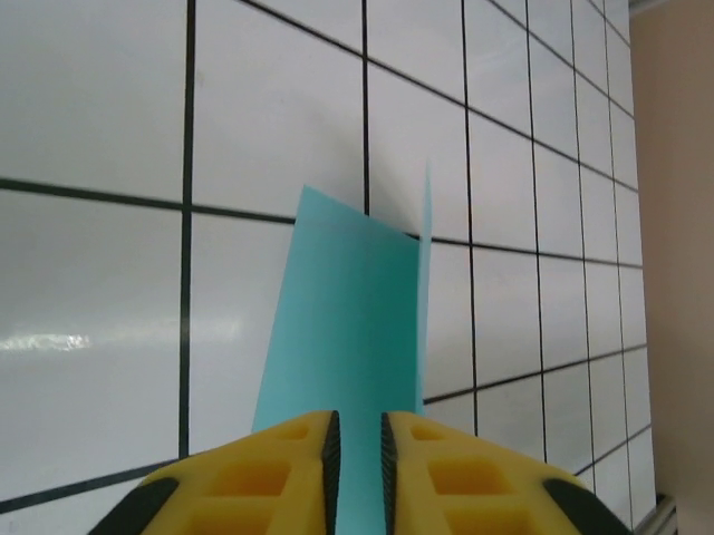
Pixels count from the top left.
<question>I want to know how far the spot at pixel (547, 156) is from the camera.
Options: 0.265 m | 0.922 m | 0.401 m | 0.608 m</question>
<answer>0.401 m</answer>
<question>which is nearer, the spot at pixel (470, 25) or the spot at pixel (560, 79)
Options: the spot at pixel (470, 25) | the spot at pixel (560, 79)</question>
<answer>the spot at pixel (470, 25)</answer>
<question>The spot at pixel (367, 40) is how far from the camera?
Options: 0.253 m | 0.177 m</question>
<answer>0.253 m</answer>
